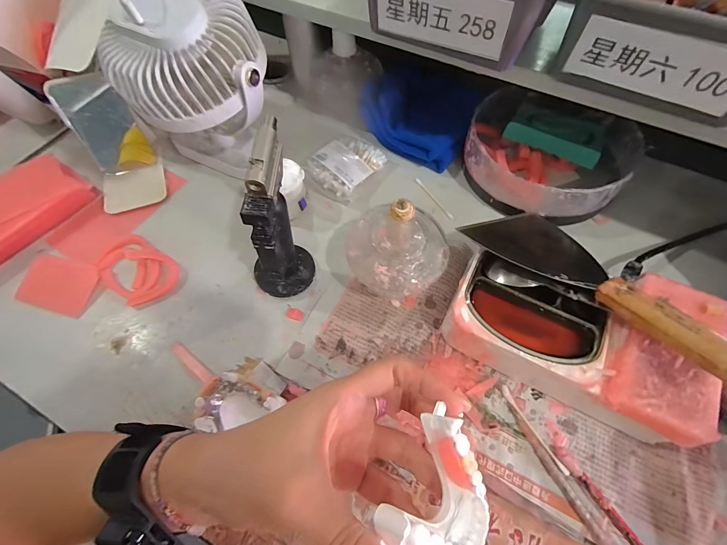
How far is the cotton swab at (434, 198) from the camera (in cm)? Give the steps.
Opposite edges: (415, 178), (453, 220)
Actual size ≈ 6.7 cm
Apparent size = sqrt((453 - 415)^2 + (220 - 178)^2) = 57 px
Focal length ≈ 330 px
Depth = focal length * actual size / apparent size = 330 * 6.7 / 57 = 38.8 cm
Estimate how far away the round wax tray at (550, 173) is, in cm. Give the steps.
Opposite edges: (467, 131), (631, 179)
Actual size ≈ 20.2 cm
Apparent size = sqrt((631 - 467)^2 + (179 - 131)^2) = 171 px
Depth = focal length * actual size / apparent size = 330 * 20.2 / 171 = 39.0 cm
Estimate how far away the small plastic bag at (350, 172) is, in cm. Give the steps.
Opposite edges: (366, 140), (320, 191)
Actual size ≈ 8.2 cm
Apparent size = sqrt((366 - 320)^2 + (191 - 140)^2) = 69 px
Depth = focal length * actual size / apparent size = 330 * 8.2 / 69 = 39.2 cm
